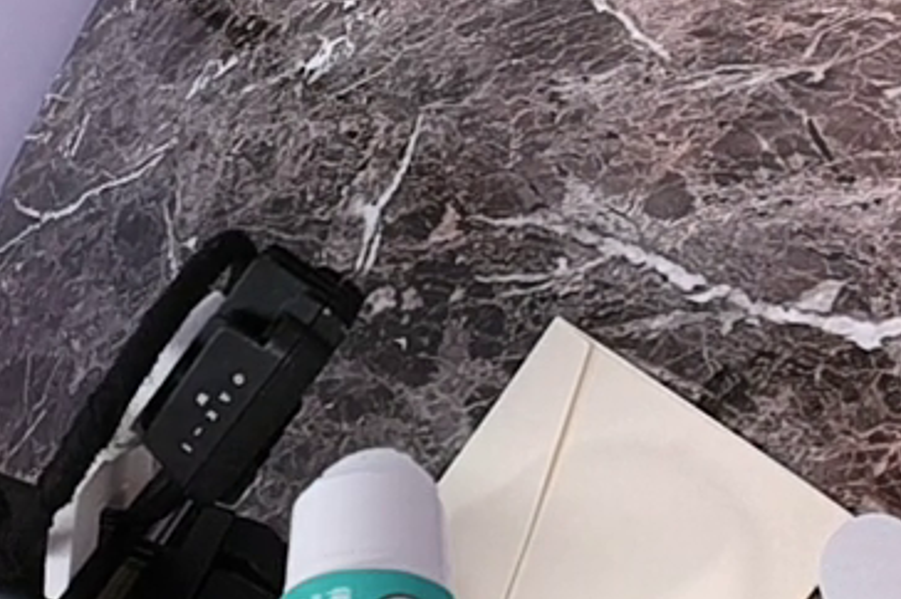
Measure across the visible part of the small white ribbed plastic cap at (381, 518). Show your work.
True size: about 2.0 cm
Endpoints: (293, 518), (444, 518)
Size in the image = 444 - 293 = 151 px
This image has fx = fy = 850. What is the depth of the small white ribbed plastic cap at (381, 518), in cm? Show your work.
Depth = focal length * true size / size in the image = 850 * 2.0 / 151 = 11.3 cm
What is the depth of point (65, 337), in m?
0.47
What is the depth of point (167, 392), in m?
0.17
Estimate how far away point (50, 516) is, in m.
0.19
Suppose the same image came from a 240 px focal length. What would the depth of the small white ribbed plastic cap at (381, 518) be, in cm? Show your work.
Depth = focal length * true size / size in the image = 240 * 2.0 / 151 = 3.2 cm
